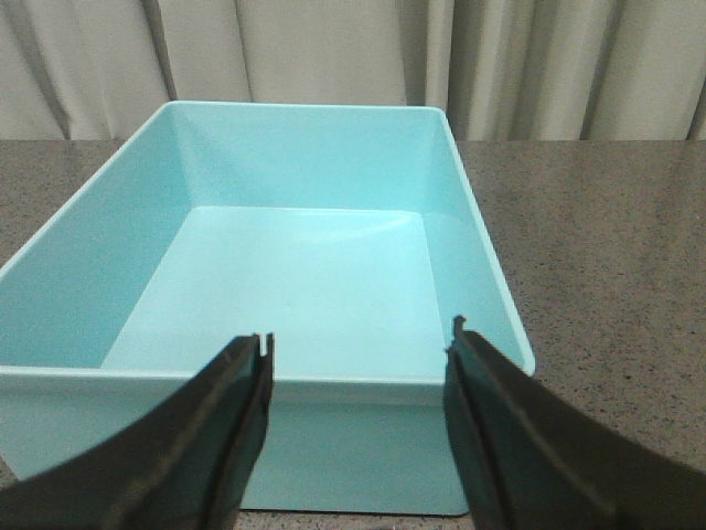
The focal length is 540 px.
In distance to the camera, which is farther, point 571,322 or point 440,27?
point 440,27

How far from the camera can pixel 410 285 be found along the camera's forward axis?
1.360 feet

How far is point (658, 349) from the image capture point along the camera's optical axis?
0.362 m

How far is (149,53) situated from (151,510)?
616 millimetres

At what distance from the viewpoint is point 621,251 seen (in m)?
0.463

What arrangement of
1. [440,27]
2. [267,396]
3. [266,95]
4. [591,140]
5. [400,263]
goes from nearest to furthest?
[267,396] < [400,263] < [440,27] < [266,95] < [591,140]

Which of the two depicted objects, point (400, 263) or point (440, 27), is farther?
point (440, 27)

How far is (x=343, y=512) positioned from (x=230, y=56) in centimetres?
49.3

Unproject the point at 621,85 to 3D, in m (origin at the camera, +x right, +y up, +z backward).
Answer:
(0.327, 0.189, -0.667)

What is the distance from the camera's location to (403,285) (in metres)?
0.415

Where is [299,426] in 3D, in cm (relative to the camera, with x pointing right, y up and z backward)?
(-2.2, -7.6, -22.1)

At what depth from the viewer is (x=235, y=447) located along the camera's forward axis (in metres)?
0.093

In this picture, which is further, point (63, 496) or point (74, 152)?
point (74, 152)

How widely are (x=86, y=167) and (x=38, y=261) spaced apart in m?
0.350

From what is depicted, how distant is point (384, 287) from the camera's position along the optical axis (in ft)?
1.352

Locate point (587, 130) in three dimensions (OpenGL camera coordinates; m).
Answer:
(0.305, 0.143, -0.711)

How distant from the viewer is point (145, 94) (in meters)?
0.620

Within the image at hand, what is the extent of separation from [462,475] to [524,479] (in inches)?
1.18

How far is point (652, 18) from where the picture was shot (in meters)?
0.619

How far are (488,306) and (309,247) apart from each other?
224 mm

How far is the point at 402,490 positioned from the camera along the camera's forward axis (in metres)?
0.249

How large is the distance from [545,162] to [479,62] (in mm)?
144

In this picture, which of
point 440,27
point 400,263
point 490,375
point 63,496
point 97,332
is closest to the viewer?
point 63,496
